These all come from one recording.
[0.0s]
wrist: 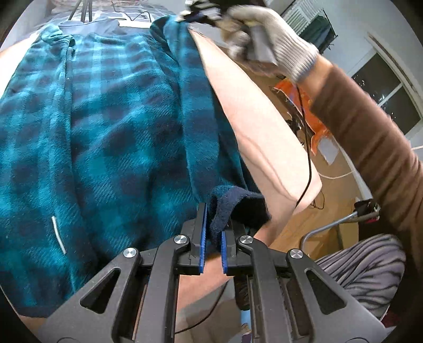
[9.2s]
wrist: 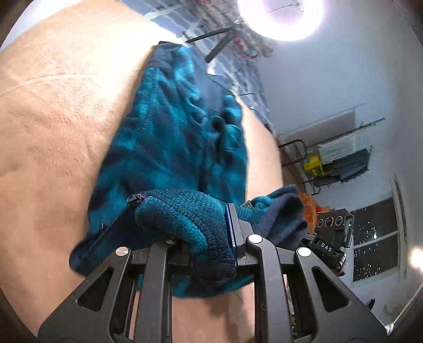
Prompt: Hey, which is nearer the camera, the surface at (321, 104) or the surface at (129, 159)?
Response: the surface at (129, 159)

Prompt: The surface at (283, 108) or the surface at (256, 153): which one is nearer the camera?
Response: the surface at (256, 153)

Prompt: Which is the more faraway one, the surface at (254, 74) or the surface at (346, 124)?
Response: the surface at (346, 124)

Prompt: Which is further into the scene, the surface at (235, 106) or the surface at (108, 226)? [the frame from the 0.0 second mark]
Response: the surface at (235, 106)

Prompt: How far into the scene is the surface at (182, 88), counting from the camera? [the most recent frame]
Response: about 23.1 cm

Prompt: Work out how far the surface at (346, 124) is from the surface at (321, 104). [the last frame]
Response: about 73.6 cm

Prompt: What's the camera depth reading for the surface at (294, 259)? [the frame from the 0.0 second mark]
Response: about 6.2 cm

